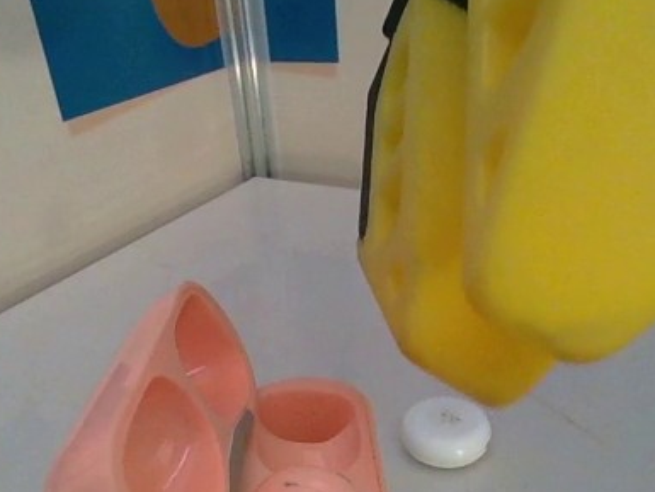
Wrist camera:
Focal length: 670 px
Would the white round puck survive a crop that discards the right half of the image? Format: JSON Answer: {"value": "no"}
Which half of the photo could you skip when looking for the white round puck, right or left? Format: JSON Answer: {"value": "left"}
